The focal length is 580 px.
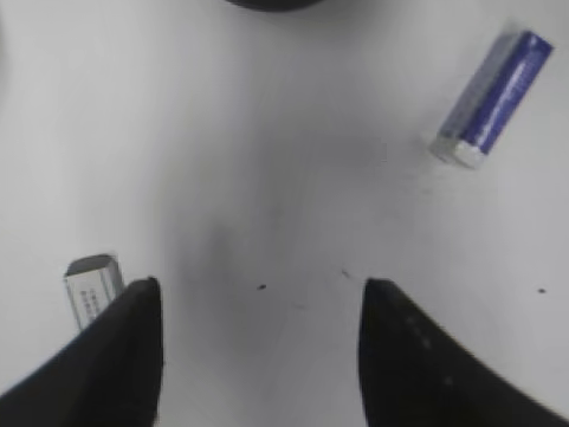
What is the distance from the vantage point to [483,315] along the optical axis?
23.4cm

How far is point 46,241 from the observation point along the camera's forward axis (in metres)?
0.202

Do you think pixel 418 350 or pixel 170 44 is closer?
pixel 418 350

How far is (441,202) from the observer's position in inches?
8.74

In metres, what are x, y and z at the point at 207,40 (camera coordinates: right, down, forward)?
(-0.027, -0.060, 0.197)

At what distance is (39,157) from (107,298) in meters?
0.055

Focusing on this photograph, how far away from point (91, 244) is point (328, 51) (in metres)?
0.108

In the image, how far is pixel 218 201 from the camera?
20.9 centimetres

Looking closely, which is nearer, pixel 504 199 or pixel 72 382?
pixel 72 382

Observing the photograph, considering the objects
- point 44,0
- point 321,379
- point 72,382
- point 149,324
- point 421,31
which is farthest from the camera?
point 321,379

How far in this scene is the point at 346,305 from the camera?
22.5cm

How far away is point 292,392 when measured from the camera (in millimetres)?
229

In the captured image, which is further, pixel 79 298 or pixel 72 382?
pixel 79 298

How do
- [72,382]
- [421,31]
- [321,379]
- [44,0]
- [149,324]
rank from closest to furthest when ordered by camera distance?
[72,382]
[149,324]
[44,0]
[421,31]
[321,379]

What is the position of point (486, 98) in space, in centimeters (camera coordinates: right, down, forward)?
(6.8, -3.9, 19.9)

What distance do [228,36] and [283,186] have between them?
0.057 m

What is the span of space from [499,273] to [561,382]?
0.173ft

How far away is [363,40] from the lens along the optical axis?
205 mm

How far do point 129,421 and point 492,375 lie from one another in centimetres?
5.6

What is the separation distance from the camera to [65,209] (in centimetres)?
20.1

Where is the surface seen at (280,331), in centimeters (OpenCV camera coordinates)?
(-0.2, 4.4, 22.3)

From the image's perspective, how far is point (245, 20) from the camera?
19.7 cm

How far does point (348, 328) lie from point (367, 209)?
0.046 meters
